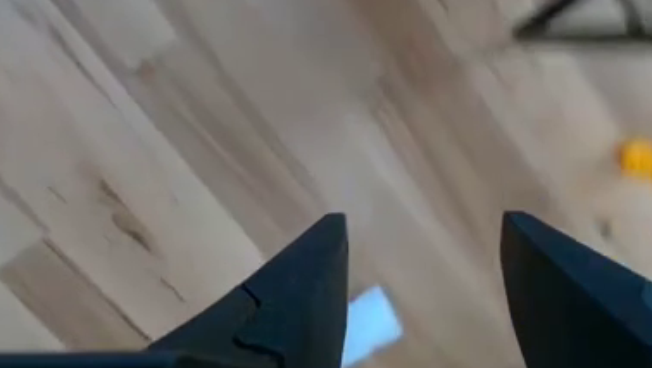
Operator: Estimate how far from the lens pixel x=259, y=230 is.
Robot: Approximately 13.7 inches.
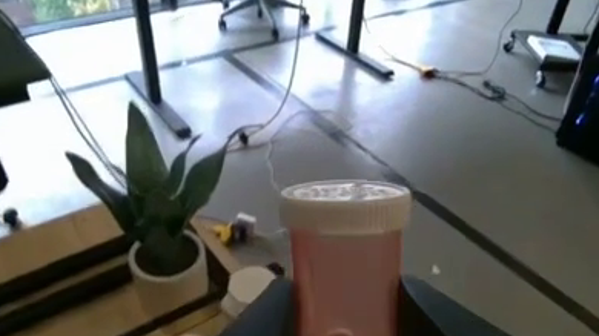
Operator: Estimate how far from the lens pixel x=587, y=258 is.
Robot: Approximately 77.9 inches.
